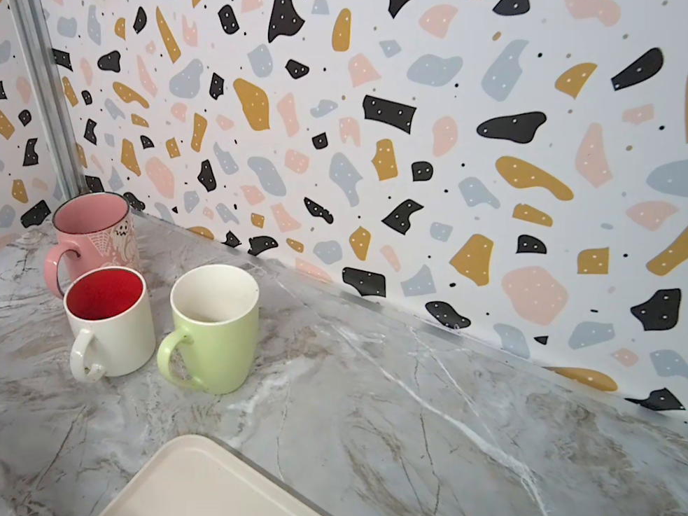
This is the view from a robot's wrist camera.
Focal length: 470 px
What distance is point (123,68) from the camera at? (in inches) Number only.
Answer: 24.3
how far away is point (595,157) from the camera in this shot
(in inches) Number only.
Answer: 18.7
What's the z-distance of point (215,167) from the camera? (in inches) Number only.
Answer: 25.0
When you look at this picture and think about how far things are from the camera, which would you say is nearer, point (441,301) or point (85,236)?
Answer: point (85,236)
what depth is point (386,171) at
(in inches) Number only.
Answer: 21.6
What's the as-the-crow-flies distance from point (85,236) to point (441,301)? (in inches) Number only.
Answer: 15.9
